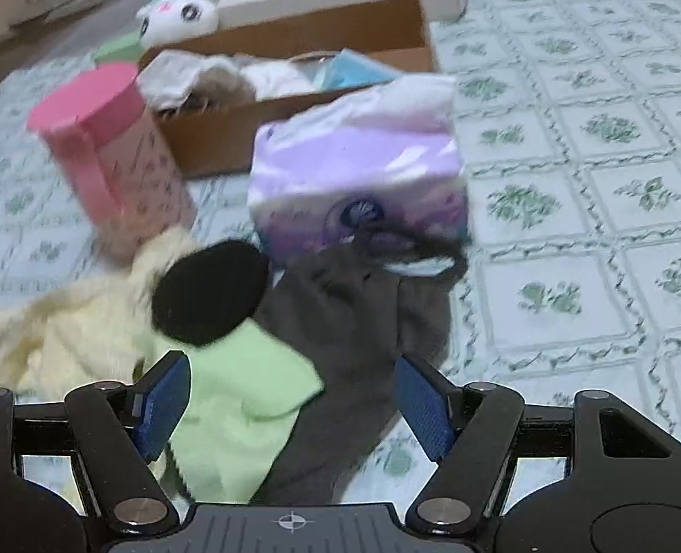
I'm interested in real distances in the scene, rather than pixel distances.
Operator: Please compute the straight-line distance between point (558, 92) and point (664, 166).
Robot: roughly 0.135 m
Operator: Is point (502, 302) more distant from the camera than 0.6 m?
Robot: nope
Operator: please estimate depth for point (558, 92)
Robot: roughly 0.437 m
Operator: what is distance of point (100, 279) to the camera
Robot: roughly 0.323 m
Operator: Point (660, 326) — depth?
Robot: roughly 0.259 m
